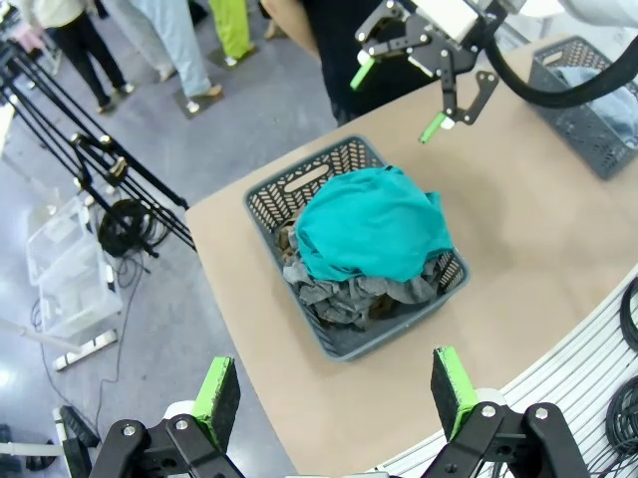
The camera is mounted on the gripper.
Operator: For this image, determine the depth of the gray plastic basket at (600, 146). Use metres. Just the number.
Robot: 0.542
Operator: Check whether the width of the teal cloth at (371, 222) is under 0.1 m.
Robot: no
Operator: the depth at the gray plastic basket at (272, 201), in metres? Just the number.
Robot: 0.604
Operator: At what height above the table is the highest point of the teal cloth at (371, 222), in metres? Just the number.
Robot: 0.217
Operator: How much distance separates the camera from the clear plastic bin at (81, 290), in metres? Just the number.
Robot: 1.710
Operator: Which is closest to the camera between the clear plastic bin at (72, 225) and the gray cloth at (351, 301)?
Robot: gray cloth
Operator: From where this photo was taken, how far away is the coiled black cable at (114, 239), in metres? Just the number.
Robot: 1.774
